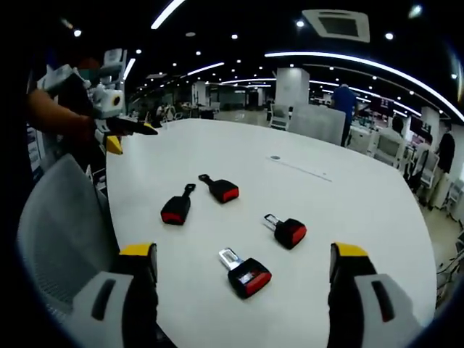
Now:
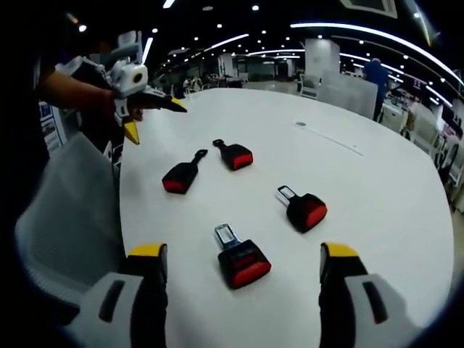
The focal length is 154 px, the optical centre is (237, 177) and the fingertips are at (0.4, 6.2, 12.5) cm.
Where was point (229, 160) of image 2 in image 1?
[218, 194]
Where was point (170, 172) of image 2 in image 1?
[167, 205]
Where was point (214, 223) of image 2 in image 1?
[215, 248]
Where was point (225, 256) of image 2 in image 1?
[234, 273]
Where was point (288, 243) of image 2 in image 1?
[279, 259]
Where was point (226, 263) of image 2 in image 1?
[235, 278]
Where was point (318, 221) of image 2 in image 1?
[300, 239]
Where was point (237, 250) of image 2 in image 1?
[243, 267]
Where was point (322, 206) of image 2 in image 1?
[302, 227]
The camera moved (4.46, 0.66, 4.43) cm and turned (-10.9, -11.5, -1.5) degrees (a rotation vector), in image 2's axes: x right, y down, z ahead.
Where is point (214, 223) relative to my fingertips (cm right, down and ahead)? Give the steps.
Match in image 1: (215, 248)
Lens distortion: small
Corrected for the turn = (215, 248) rotated by (10.9, 11.5, 1.5) degrees = (245, 214)
Parallax in x = 245 - 214 = 31 px
Pixels from centre = 245 - 237 = 8 px
Depth = (focal length * move right - pixels from centre * move ahead) / parallax = (154 * 4.46 - 8 * 4.43) / 31 = (686.84 - 35.44) / 31 = 651.4 / 31 = 21.0 cm
Right of the camera: about -3.3 cm
Down from the camera: about 6.5 cm
From the fingertips = (right, down, depth) - fingertips = (-3.3, 6.5, 21.0) - (0.4, 6.2, 12.5) = (-3.7, 0.3, 8.5) cm
Between the fingers? no
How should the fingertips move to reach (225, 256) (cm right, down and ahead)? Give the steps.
Match in image 1: (234, 273)
Lens distortion: noticeable, but triangulation still works here
Corrected for the turn = (234, 273) rotated by (10.9, 11.5, 1.5) degrees = (262, 237)
Parallax in x = 262 - 225 = 37 px
Pixels from centre = 262 - 237 = 25 px
Depth = (focal length * move right - pixels from centre * move ahead) / parallax = (154 * 4.46 - 25 * 4.43) / 37 = (686.84 - 110.75) / 37 = 576.09 / 37 = 15.6 cm
Right of the camera: about -1.3 cm
Down from the camera: about 8.8 cm
From the fingertips = (right, down, depth) - fingertips = (-1.3, 8.8, 15.6) - (0.4, 6.2, 12.5) = (-1.7, 2.6, 3.1) cm
Between the fingers? no
